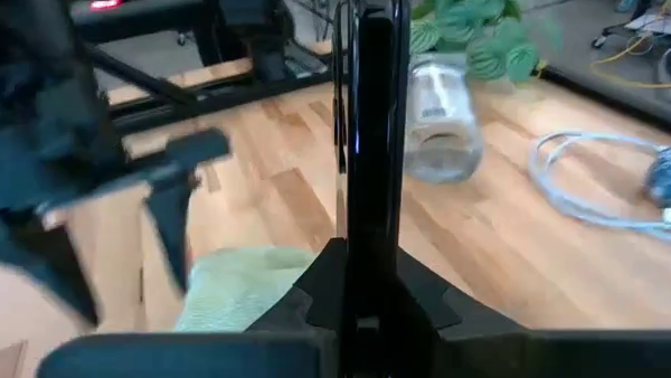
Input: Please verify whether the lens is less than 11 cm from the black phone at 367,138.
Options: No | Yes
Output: Yes
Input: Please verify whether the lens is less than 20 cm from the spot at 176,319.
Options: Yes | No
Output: No
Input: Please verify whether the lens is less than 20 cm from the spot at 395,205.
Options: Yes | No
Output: Yes
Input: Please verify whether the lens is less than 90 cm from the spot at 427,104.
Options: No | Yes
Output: Yes
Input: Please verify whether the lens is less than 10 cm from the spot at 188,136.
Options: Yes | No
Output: No
